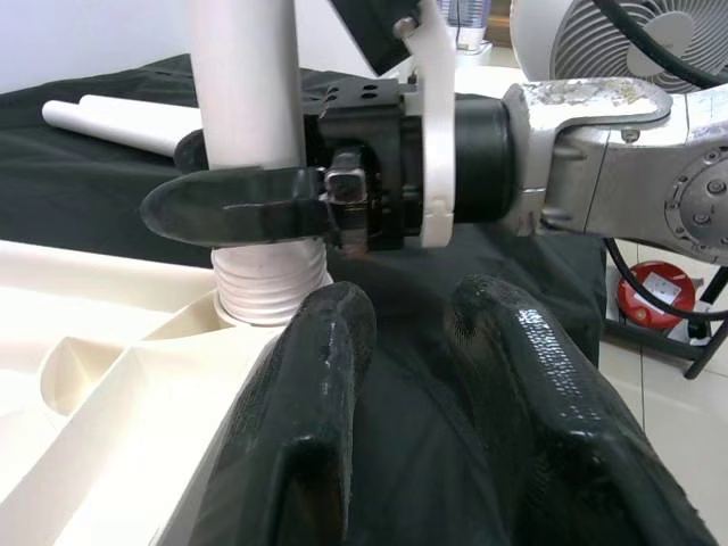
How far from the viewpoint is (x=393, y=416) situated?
7.83 inches

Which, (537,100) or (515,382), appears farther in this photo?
(537,100)

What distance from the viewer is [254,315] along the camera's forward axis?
17.9 centimetres

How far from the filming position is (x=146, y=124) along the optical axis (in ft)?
1.281

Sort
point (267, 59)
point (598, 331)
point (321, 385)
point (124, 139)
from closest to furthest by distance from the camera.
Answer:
point (321, 385) < point (267, 59) < point (598, 331) < point (124, 139)

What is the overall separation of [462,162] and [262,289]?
8.6 centimetres

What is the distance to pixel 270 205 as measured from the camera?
14.3 centimetres

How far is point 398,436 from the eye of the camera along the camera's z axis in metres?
0.192

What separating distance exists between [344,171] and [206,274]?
0.303 ft

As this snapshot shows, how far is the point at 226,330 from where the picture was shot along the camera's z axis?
0.584 feet

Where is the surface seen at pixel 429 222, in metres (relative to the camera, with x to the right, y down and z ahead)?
(0.021, -0.018, 0.160)

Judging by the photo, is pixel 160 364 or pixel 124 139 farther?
pixel 124 139

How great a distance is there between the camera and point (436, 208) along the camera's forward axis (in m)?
0.158

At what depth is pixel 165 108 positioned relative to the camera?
409mm

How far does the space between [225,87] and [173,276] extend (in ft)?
0.297

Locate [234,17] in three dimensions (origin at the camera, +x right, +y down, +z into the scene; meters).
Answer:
(-0.040, -0.078, 0.140)

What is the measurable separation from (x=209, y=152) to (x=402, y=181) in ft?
0.219
